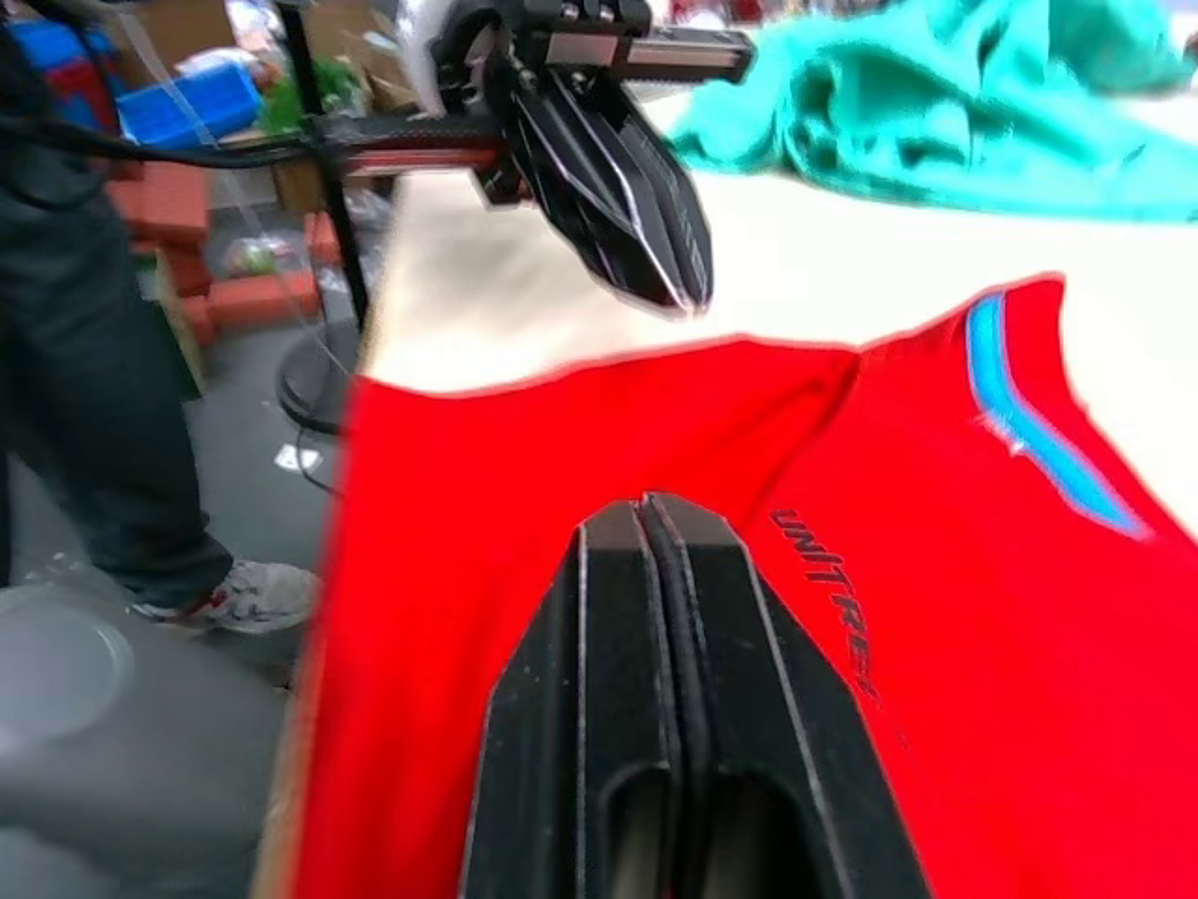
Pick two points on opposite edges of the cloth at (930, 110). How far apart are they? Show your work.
Real size ≈ 24.0 cm
Opposite edges: (689, 110), (1116, 110)
Apparent size = 1116 - 689 = 427 px
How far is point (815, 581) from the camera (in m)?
0.169
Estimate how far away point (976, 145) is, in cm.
36.8
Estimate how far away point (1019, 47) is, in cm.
43.1
